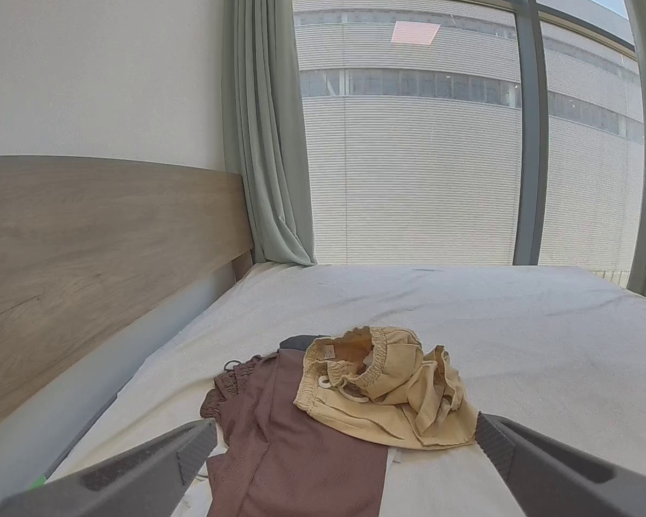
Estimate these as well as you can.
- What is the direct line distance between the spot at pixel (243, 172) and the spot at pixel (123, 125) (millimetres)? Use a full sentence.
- A string stretched from the spot at pixel (243, 172) to the spot at pixel (123, 125) would measure 725 millimetres.
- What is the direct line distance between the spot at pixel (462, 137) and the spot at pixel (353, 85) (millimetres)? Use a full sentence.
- A string stretched from the spot at pixel (462, 137) to the spot at pixel (353, 85) would measure 671 millimetres.
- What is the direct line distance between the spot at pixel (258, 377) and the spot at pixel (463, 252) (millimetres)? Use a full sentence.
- A string stretched from the spot at pixel (258, 377) to the spot at pixel (463, 252) would measure 1470 millimetres.
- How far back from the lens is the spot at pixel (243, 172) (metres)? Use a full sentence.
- The depth of the spot at pixel (243, 172) is 1.340 metres.
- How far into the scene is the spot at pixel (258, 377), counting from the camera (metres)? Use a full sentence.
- The spot at pixel (258, 377) is at a depth of 0.460 metres.
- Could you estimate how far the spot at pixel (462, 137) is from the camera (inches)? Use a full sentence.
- The distance between the lens and the spot at pixel (462, 137) is 55.6 inches.
